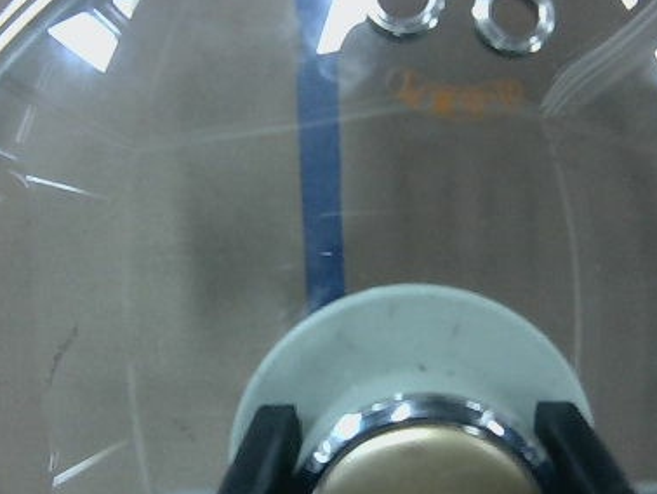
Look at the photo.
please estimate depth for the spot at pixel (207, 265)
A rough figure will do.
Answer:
Its depth is about 21 cm.
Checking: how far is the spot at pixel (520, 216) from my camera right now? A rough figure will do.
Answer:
Close to 21 cm.
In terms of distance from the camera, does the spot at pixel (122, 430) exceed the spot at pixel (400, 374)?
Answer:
Yes.
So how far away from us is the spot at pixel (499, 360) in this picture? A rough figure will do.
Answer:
Around 15 cm.
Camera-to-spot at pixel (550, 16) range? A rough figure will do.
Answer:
Close to 20 cm.
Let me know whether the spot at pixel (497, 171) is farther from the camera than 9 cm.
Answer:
Yes.
